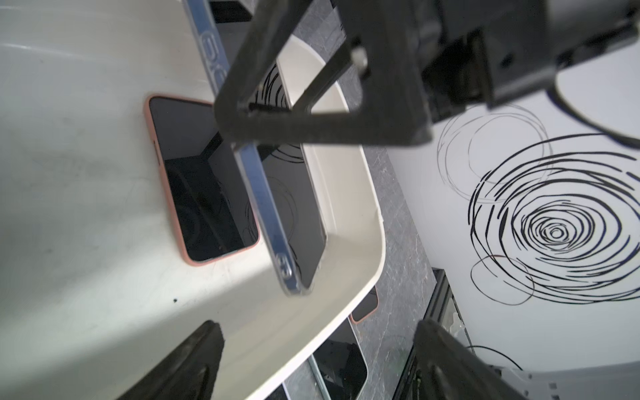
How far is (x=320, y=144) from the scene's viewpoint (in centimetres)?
7.4

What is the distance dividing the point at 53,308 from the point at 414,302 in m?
0.499

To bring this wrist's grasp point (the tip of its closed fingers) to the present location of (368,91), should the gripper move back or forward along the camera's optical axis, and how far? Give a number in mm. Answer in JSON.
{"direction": "back", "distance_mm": 36}

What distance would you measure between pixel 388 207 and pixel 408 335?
230 mm

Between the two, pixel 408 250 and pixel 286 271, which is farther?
pixel 408 250

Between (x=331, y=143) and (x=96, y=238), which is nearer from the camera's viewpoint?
(x=331, y=143)

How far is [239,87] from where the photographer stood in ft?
0.267

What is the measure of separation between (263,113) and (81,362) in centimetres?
18.8

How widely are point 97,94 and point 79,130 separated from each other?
0.033 m

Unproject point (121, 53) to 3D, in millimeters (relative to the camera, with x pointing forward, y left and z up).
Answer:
(193, 170, 121)

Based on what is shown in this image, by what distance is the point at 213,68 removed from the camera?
0.292ft

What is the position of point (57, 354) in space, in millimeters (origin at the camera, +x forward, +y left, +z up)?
(134, 157, -86)

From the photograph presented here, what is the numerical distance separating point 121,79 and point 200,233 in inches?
5.55

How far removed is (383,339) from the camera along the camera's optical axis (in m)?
0.357

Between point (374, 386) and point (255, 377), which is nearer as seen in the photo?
point (255, 377)

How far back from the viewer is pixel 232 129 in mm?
91

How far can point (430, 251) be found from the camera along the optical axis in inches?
24.04

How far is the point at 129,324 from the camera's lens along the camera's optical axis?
0.521 ft

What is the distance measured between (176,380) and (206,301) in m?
0.141

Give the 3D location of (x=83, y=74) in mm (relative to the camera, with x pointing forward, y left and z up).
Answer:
(174, 183, 93)

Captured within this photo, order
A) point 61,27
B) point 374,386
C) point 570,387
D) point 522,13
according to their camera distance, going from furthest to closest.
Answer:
point 374,386, point 570,387, point 61,27, point 522,13

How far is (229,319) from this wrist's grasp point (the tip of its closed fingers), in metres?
0.137

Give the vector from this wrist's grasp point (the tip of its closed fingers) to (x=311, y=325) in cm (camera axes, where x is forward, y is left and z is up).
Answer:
(8.6, 0.5, -4.3)

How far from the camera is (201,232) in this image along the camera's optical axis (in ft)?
0.647

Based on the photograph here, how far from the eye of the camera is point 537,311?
503mm

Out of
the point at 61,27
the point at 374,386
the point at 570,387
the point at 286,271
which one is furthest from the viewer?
the point at 374,386

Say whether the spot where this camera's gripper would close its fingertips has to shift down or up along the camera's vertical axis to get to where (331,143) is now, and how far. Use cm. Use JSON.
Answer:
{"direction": "up", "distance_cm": 6.8}
